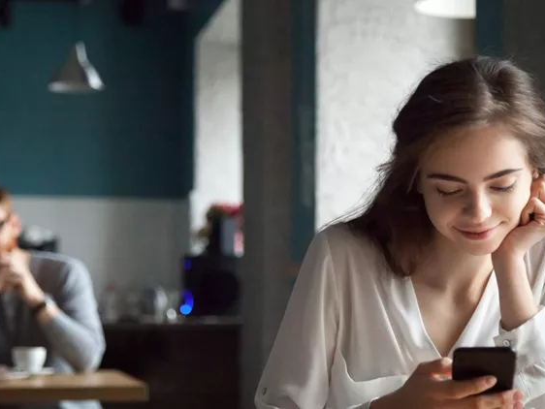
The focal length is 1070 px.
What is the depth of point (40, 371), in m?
3.332
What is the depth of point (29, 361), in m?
3.266
